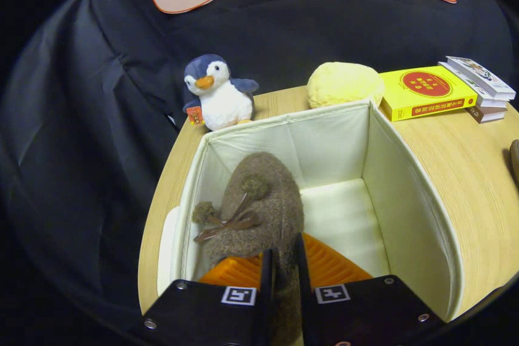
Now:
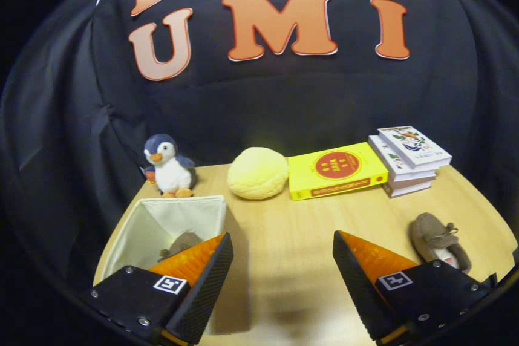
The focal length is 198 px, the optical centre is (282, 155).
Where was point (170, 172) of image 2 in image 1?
[226, 100]
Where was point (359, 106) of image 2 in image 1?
[422, 34]
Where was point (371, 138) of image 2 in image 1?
[441, 64]
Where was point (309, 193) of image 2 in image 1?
[410, 111]
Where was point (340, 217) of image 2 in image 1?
[447, 139]
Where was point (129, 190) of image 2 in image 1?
[159, 148]
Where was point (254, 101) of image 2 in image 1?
[315, 20]
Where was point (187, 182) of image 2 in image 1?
[248, 112]
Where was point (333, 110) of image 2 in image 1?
[399, 35]
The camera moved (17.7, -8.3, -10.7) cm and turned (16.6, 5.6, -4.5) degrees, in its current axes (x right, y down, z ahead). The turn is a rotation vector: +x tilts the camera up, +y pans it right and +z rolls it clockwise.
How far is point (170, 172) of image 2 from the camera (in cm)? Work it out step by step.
Same point in image 1: (226, 100)
Lens distortion: too large to triangulate
Estimated depth ≈ 52.7 cm
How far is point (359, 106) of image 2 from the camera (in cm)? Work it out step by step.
Same point in image 1: (422, 34)
Lens distortion: too large to triangulate
Estimated depth ≈ 69.8 cm
